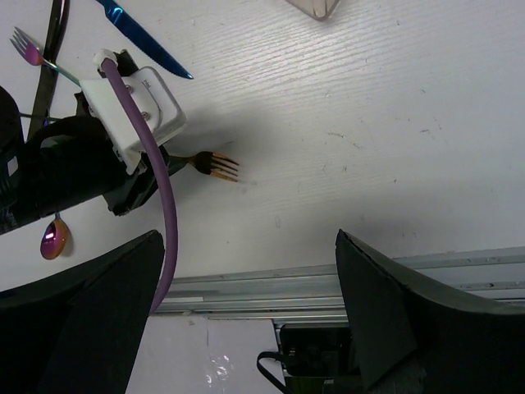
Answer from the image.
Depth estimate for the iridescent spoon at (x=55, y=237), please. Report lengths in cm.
42.7 centimeters
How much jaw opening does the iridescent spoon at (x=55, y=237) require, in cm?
3.1 centimeters
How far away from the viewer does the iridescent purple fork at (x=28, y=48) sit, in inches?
15.0 inches
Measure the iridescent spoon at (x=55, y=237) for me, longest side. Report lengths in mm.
54 millimeters
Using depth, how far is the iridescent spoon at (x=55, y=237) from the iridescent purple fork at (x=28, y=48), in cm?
23.6 centimeters
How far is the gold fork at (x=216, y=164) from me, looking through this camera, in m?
0.365 meters
